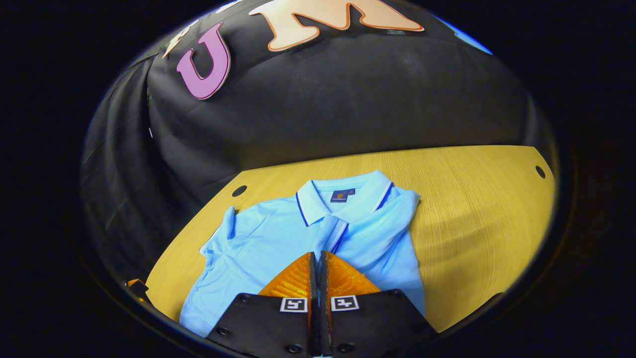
Q1. Range to the collar at (343, 193)?
A1. 277 mm

Q2. What's the distance to the point at (344, 214) from the camera position?
A2. 225 mm

Q3. How far does the shirt at (249, 239) lie from the point of view of this shot?
A3. 245 mm

Q4. Could you estimate how far the point at (400, 246) is from the camera?
A4. 150 mm

Q5. Note to self: check how much farther the point at (188, 151) is from the camera than the point at (203, 134).
A5. 65 mm

Q6. I'd like to know which is nearer the camera: the point at (312, 65) or the point at (237, 133).
A6. the point at (312, 65)

Q7. How far does the camera sit from the point at (238, 243)?
A7. 240 mm

Q8. If you stretched a string from the collar at (343, 193) straight to the point at (188, 151), how long would it be?
A8. 623 mm

